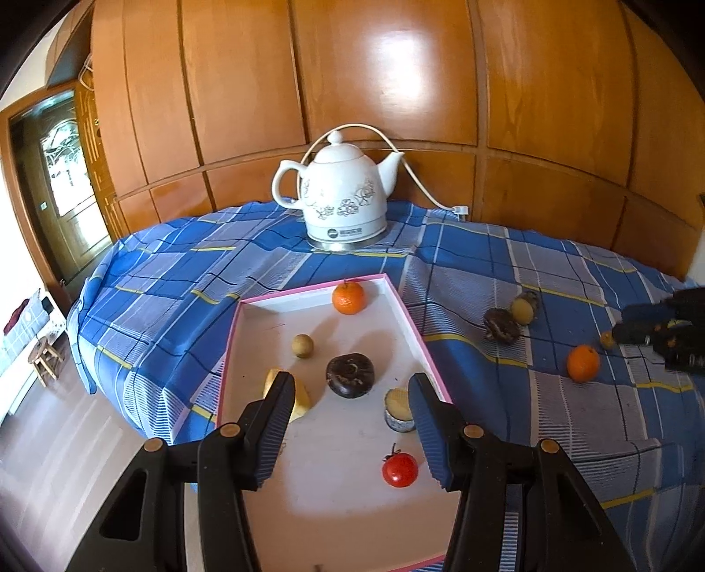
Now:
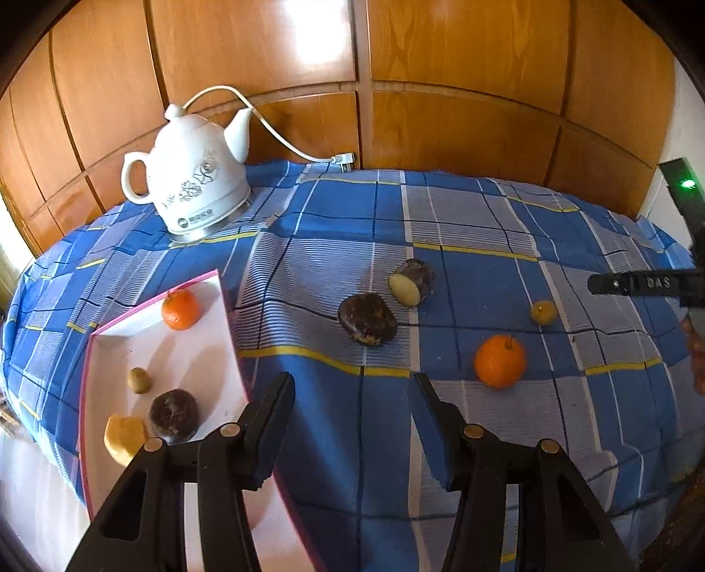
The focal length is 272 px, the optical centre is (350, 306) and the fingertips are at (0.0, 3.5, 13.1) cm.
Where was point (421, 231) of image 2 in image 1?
[525, 275]
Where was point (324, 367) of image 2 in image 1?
[476, 353]
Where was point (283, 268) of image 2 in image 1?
[433, 284]
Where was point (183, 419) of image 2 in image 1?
[367, 375]
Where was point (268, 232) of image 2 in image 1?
[415, 256]
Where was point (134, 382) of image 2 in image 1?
[303, 345]
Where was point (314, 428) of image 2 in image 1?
[476, 391]
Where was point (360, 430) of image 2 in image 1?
[501, 395]
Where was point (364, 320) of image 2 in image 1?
[504, 323]
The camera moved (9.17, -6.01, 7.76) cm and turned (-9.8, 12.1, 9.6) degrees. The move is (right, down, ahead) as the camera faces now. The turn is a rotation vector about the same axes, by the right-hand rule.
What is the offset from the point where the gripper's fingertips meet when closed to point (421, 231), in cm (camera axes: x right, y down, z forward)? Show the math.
Match in image 1: (525, 275)
Lens distortion: too large to triangulate
Depth by eye ~ 31.2 cm
Right of the camera ~ 8.6 cm
Down from the camera ~ -9.2 cm
From the fingertips = (right, down, depth) - fingertips = (8.6, -9.2, 31.2) - (0.0, 3.5, 13.1) = (8.6, -12.7, 18.1) cm
Is that point where the fingertips would close? no
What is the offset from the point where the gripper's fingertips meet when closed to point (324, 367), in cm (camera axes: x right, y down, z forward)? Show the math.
Match in image 1: (476, 353)
Lens distortion: too large to triangulate
Depth by eye ~ 19.2 cm
Right of the camera = (x - centre x) * depth / focal length = (324 - 350) * 19.2 / 272 = -1.8 cm
Down from the camera = (y - centre y) * depth / focal length = (367 - 306) * 19.2 / 272 = 4.3 cm
From the fingertips = (right, down, depth) - fingertips = (-1.8, 4.3, 19.2) - (0.0, 3.5, 13.1) = (-1.8, 0.8, 6.1) cm
Is that point where the fingertips would close? no
